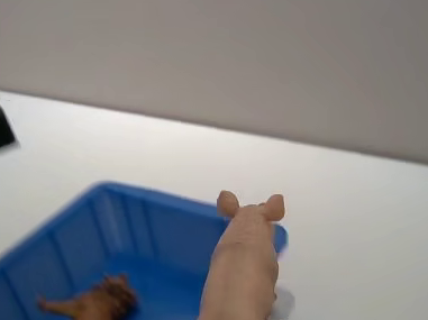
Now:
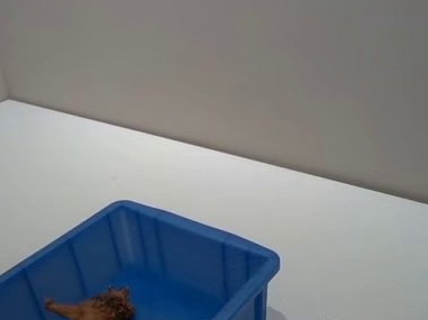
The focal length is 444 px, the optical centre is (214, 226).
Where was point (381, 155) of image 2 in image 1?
[373, 117]
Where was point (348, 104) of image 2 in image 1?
[337, 65]
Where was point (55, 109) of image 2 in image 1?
[17, 92]
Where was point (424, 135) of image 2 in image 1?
[418, 92]
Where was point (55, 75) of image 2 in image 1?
[14, 55]
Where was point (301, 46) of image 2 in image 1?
[283, 4]
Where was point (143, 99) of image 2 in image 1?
[113, 74]
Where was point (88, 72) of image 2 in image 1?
[50, 49]
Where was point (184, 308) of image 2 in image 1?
[183, 294]
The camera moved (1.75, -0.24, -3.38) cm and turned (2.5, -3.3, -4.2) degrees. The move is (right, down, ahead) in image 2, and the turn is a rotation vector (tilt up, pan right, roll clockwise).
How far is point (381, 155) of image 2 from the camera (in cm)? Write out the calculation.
Same point in image 1: (373, 117)
Lens distortion: small
Corrected for the turn = (373, 117) rotated by (-2.5, 3.3, 4.2) degrees = (408, 148)
Shift in x = 408 - 381 = 27 px
Pixels from centre = 408 - 214 = 194 px
Depth = (focal length × move right - pixels from centre × move ahead) / shift = (444 × 1.75 - 194 × (-3.38)) / 27 = (777 - (-655.72)) / 27 = 1432.72 / 27 = 53.1 cm
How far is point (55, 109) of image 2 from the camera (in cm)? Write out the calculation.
Same point in image 1: (17, 92)
Lens distortion: small
Corrected for the turn = (17, 92) rotated by (-2.5, 3.3, 4.2) degrees = (58, 103)
Shift in y = 103 - 109 = -6 px, too small to triangulate
Estimated depth ≈ 85.6 cm
